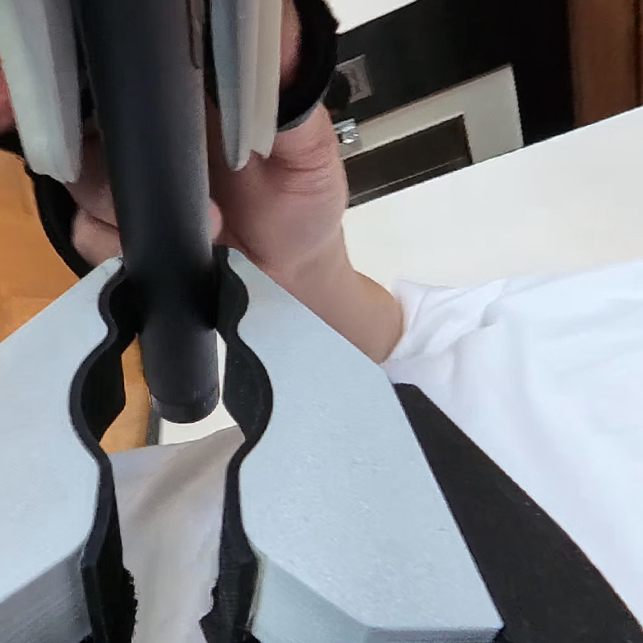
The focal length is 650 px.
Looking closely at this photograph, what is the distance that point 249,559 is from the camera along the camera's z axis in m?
0.071

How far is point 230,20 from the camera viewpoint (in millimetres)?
116

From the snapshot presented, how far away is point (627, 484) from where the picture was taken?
27.4 cm

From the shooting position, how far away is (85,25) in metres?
0.081

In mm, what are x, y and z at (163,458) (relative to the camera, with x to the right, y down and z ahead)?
(-80, 65, 305)

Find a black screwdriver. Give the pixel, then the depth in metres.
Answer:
(128, 14), 0.079 metres

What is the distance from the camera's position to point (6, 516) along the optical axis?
0.069 meters

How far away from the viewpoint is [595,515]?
0.267m

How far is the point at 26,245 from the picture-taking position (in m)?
2.203

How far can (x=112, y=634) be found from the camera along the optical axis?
7.37 inches

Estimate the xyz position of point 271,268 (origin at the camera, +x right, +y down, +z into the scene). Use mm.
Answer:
(-21, -19, 223)
